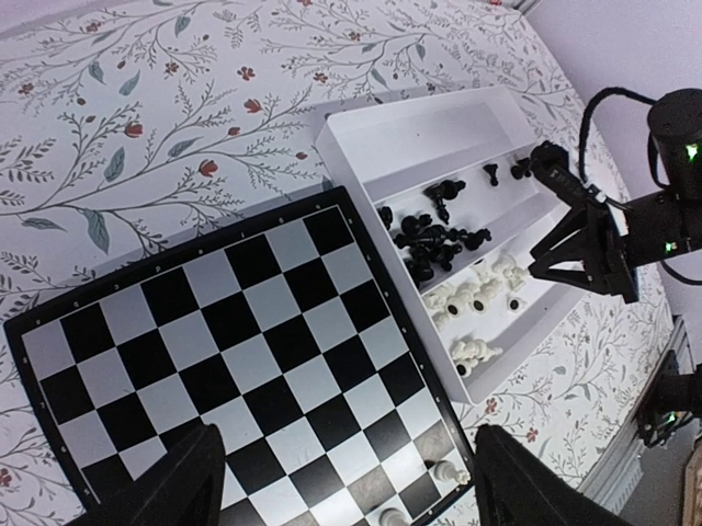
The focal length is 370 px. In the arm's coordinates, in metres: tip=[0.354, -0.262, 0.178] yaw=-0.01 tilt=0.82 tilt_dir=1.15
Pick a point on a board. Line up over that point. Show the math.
Board: pixel (267, 329)
Where the gripper would land: (257, 399)
Gap right in the picture ≈ 0.005 m
Gap up in the picture ≈ 0.048 m
Picture right, in the arm's axes = (cos(yaw), sin(yaw)) = (cos(-0.01), sin(-0.01)) = (1.000, -0.010)
Picture up, in the arm's axes = (-sin(yaw), cos(yaw)) = (0.010, 1.000)
Move = gap right × picture right + gap up × picture up = 0.005 × (1.000, -0.010) + 0.048 × (0.010, 1.000) = (0.005, 0.048) m
Goal = tip + move = (0.354, -0.262) + (0.005, 0.048) = (0.359, -0.214) m
Distance to move = √(0.005² + 0.048²) = 0.048 m
Lined up before the move (within 0.02 m)? 0.048 ≥ 0.02, so no
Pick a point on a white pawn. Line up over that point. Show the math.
White pawn: pixel (444, 470)
Where the gripper would land: (257, 399)
Gap right in the picture ≈ 0.149 m
Gap up in the picture ≈ -0.068 m
Picture right, in the arm's axes = (cos(yaw), sin(yaw)) = (cos(-0.01), sin(-0.01)) = (1.000, -0.010)
Picture up, in the arm's axes = (-sin(yaw), cos(yaw)) = (0.010, 1.000)
Move = gap right × picture right + gap up × picture up = 0.149 × (1.000, -0.010) + (-0.068) × (0.010, 1.000) = (0.148, -0.069) m
Goal = tip + move = (0.354, -0.262) + (0.148, -0.069) = (0.502, -0.331) m
Distance to move = √(0.148² + (-0.069)²) = 0.163 m
Lined up before the move (within 0.02 m)? 0.163 ≥ 0.02, so no
